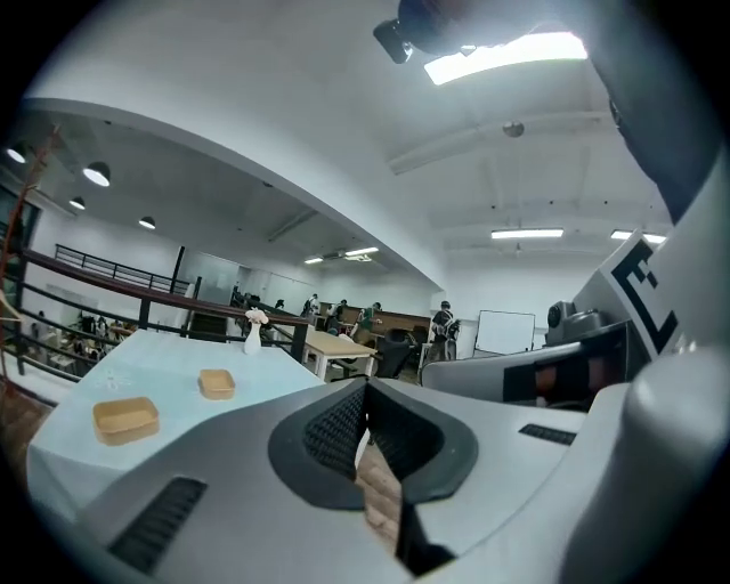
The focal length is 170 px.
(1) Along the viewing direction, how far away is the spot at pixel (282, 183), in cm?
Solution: About 131 centimeters
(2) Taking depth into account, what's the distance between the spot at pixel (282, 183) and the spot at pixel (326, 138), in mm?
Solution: About 843 millimeters
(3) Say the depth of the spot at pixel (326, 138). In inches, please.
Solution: About 60 inches
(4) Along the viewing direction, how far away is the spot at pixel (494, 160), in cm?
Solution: About 171 centimeters
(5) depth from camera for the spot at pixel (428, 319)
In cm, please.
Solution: About 445 centimeters
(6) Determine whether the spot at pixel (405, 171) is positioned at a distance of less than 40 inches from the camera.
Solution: No
